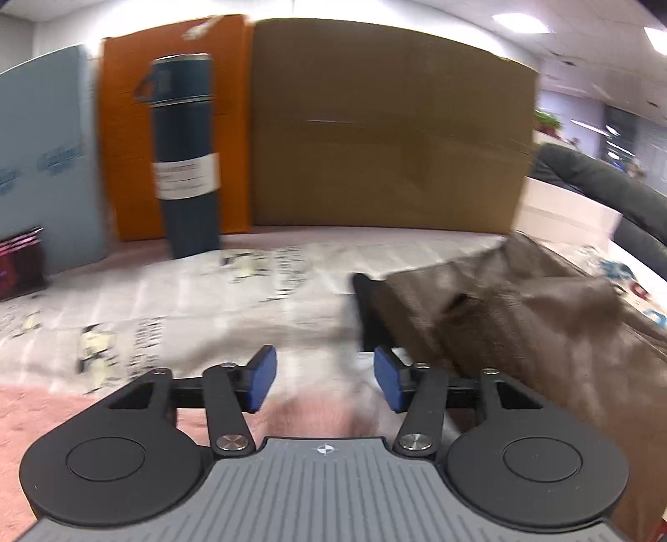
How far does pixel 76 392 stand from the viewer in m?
0.150

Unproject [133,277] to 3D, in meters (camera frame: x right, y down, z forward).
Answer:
(-0.211, 0.000, 0.297)

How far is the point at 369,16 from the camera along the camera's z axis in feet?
9.276

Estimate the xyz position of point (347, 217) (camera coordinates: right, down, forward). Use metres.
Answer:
(0.030, -0.081, 0.410)

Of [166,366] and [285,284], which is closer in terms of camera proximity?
[166,366]

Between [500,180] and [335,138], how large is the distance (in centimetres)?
24.6

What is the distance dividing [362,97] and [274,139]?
117 mm

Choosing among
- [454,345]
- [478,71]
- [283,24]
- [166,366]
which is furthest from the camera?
[478,71]

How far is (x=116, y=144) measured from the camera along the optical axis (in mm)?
288

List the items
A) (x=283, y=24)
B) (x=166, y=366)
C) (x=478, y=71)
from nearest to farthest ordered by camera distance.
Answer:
(x=166, y=366) → (x=283, y=24) → (x=478, y=71)

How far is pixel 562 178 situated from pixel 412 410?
6.145ft

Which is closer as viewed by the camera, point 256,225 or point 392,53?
point 392,53

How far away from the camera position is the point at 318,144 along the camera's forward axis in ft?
1.158

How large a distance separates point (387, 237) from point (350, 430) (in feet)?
0.915

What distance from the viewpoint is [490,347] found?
121mm

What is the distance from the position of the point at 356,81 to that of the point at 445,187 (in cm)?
18.6

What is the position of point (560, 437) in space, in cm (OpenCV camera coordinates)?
(5.2, 3.5, 4.7)

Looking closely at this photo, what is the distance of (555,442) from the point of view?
0.046 meters

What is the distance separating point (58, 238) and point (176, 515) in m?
0.391

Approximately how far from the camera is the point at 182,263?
31.0 centimetres

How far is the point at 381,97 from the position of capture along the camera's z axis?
0.326 metres

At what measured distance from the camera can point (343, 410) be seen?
0.170 m

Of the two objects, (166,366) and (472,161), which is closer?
(166,366)
